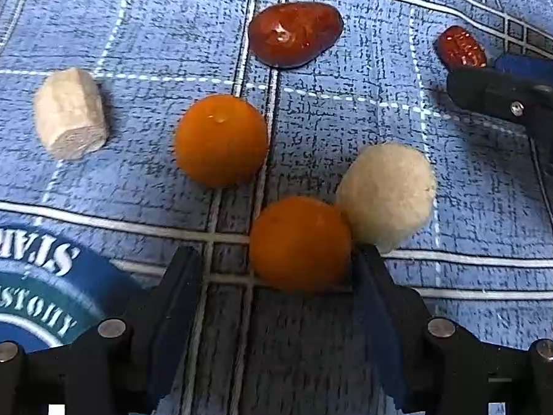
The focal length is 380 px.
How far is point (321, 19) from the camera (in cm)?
16.3
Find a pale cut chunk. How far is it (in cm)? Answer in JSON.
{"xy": [71, 114], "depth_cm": 12.4}
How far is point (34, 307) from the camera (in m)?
0.110
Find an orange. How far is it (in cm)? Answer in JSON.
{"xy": [299, 243], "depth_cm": 10.7}
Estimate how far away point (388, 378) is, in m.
0.074
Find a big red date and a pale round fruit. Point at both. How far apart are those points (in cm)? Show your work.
Big red date: pixel (295, 34), depth ≈ 15.5 cm
Pale round fruit: pixel (386, 194), depth ≈ 11.4 cm
Difference across the image ≈ 6.9 cm
Depth difference = 15.5 − 11.4 = 4.1 cm
Distance = √(difference across the image² + depth difference²) = √(6.9² + 4.1²) = 8.0 cm
